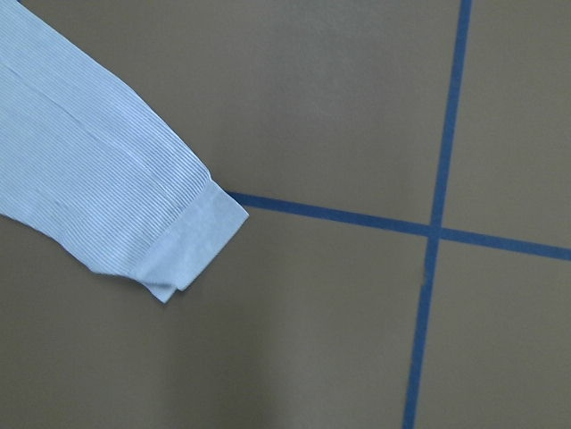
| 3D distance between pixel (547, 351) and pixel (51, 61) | 19.4 inches |
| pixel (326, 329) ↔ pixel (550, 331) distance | 7.4 inches |
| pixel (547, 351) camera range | 13.5 inches |
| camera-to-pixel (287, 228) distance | 13.8 inches |
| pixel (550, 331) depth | 13.6 inches |
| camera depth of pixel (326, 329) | 13.6 inches |
